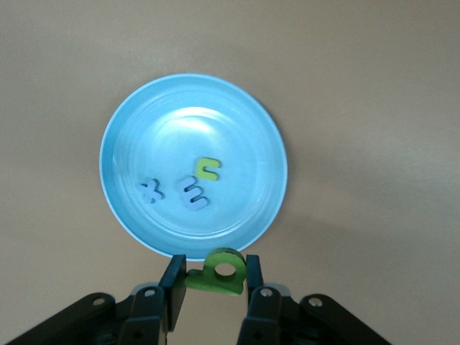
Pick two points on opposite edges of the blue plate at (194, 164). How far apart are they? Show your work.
Real span ≈ 19.8 cm
Opposite edges: (104, 190), (282, 141)
Span in pixels = √((282 − 104)² + (190 − 141)²) = 185 px
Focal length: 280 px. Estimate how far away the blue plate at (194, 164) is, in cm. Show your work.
Distance from the camera = focal length × real span / span in pixels = 280 × 19.8 / 185 = 30.0 cm
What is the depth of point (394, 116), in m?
0.286
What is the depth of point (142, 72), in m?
0.302
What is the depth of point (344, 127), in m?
0.293
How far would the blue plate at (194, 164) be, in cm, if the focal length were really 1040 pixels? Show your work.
Distance from the camera = focal length × real span / span in pixels = 1040 × 19.8 / 185 = 111.3 cm
